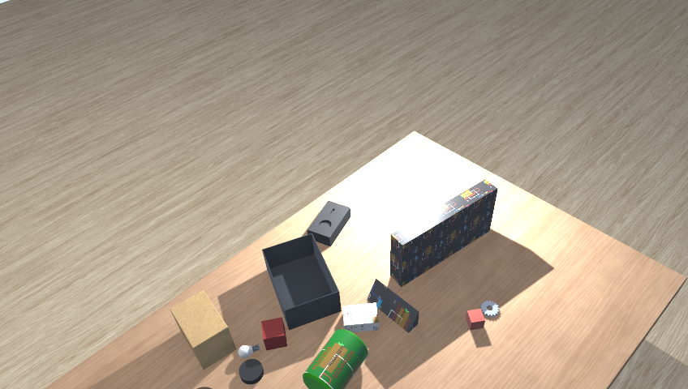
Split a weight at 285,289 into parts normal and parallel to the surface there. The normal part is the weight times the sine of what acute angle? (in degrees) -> 90
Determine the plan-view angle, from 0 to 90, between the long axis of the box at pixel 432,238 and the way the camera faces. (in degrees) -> 58
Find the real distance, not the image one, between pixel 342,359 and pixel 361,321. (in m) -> 0.116
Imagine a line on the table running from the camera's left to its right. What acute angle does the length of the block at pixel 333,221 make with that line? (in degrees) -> 63
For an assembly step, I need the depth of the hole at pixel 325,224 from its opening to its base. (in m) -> 0.006
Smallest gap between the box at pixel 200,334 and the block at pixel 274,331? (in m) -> 0.057
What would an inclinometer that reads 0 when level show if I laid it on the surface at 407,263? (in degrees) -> 90
